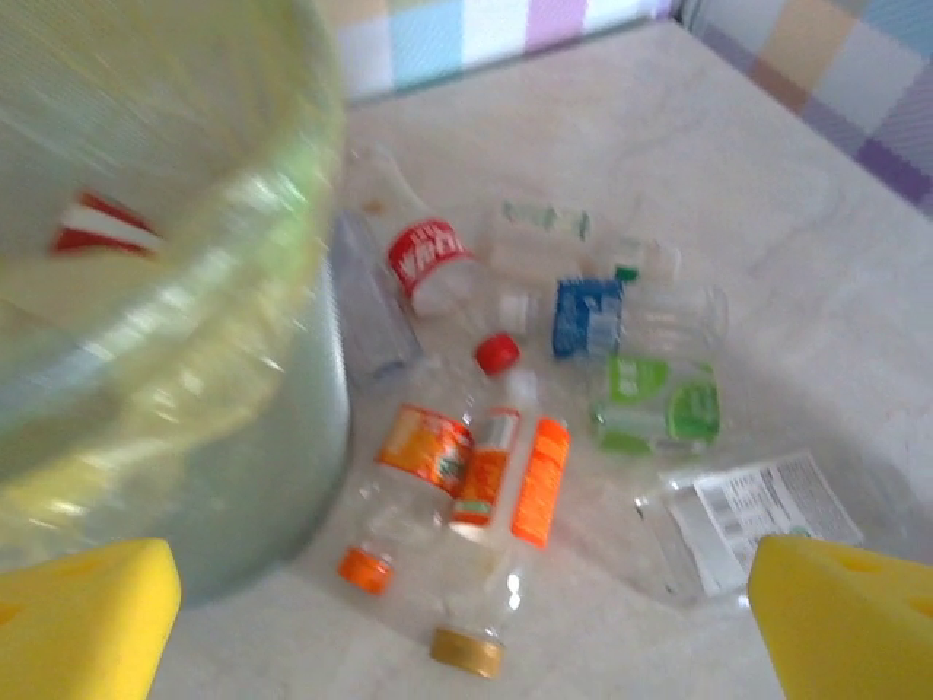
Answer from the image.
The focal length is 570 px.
1. is the orange label at (x=429, y=445) on the left or right of the robot's hand in this shot?
Left.
2. In this image, should the gripper shift left or right to widen the gap between itself and the bottle at (x=413, y=487)?
Right.
